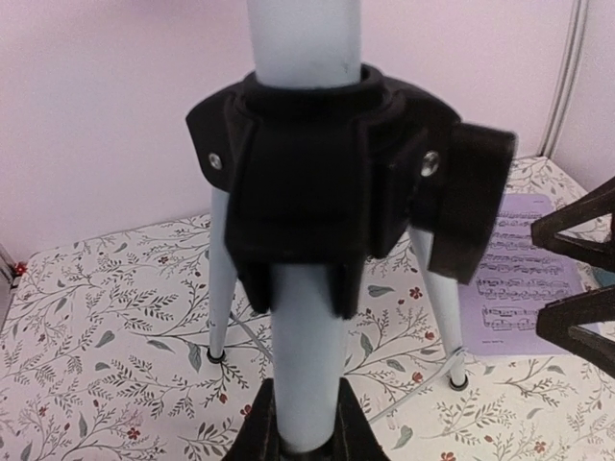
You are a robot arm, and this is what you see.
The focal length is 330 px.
Input: Say the depth of the spot at (206,147).
Output: 78 millimeters
Input: Which one is more in the foreground, the spot at (426,365) or the spot at (254,422)?
Output: the spot at (254,422)
Input: Camera distance of the spot at (198,40)?
Output: 350 millimeters
Input: Check whether the spot at (75,13) lies at a greater depth than the spot at (82,337).
Output: no
Input: how far away is the spot at (567,60) from the camera in this shot
Output: 476 millimeters
Input: Measure the straight-line distance from the spot at (567,60) to the spot at (75,13).
Output: 866 millimeters
